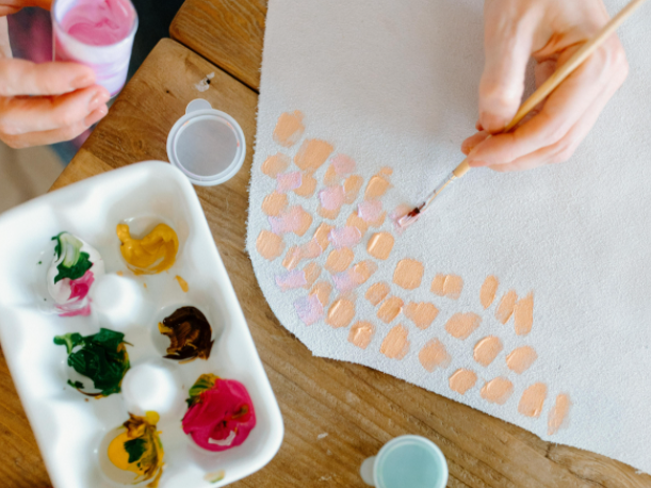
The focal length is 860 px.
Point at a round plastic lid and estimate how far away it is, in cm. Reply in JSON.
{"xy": [207, 144], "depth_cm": 49.2}
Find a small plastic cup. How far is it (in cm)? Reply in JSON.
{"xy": [95, 30], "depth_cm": 40.6}
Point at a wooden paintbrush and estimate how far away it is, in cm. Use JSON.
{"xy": [555, 79], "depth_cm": 42.1}
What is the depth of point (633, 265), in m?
0.51
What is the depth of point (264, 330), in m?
0.48
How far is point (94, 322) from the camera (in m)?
0.41
